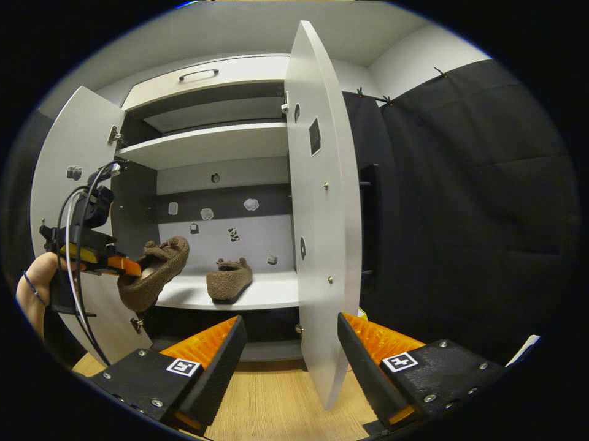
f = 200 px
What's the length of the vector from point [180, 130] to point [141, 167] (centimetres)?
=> The vector from point [180, 130] to point [141, 167] has a length of 24.0cm.
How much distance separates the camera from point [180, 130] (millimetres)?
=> The depth of point [180, 130] is 607mm.
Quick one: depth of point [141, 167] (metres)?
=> Measured from the camera, point [141, 167] is 0.500m away.
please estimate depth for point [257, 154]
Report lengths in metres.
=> The camera is separated from point [257, 154] by 0.655m.
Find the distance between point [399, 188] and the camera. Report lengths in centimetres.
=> Point [399, 188] sits 96.2cm from the camera.
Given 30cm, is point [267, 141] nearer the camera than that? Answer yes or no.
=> No.
